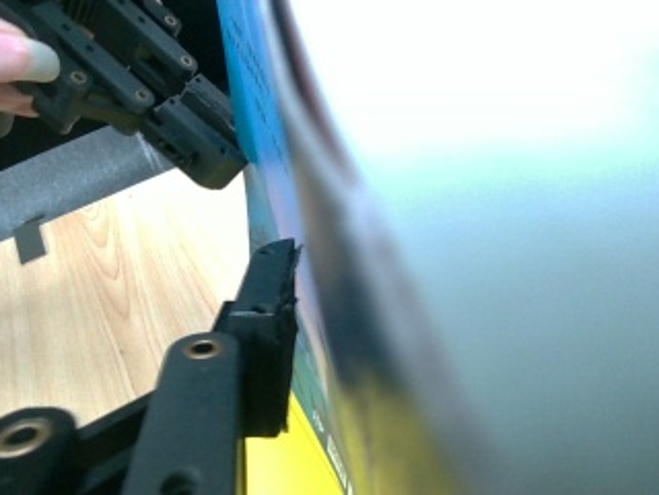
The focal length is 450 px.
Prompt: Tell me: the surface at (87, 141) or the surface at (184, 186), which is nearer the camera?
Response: the surface at (184, 186)

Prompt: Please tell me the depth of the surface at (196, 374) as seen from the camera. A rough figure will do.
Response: 0.06m

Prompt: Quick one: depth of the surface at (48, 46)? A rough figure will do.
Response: 0.15m

